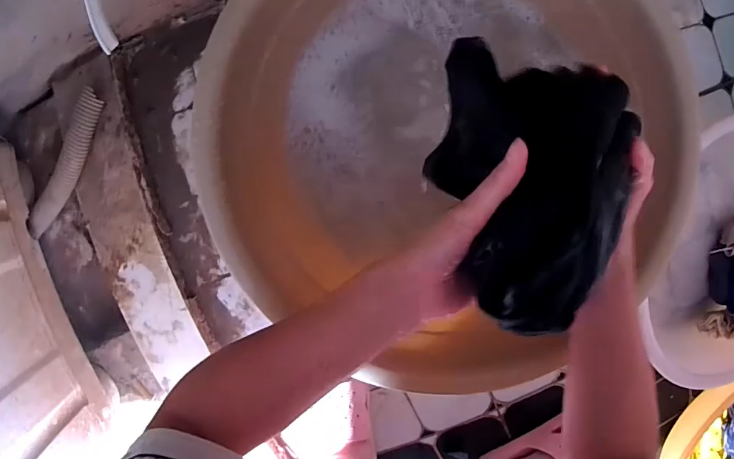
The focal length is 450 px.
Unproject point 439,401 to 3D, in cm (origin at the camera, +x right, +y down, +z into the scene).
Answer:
(8.3, 22.9, 56.3)

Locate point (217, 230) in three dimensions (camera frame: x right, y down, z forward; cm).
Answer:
(-12.1, 0.4, 35.4)

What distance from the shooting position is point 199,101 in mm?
332

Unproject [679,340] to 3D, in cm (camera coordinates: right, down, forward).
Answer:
(42.7, 18.0, 52.4)

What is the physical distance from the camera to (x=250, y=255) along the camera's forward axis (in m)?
0.369

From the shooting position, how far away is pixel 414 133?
431 millimetres

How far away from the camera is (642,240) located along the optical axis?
1.220 feet

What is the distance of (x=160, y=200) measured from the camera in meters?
0.514

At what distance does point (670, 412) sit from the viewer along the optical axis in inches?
22.61

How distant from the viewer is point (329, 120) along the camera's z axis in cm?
45.8

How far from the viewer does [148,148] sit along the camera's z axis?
50.4 cm

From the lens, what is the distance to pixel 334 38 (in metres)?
0.436
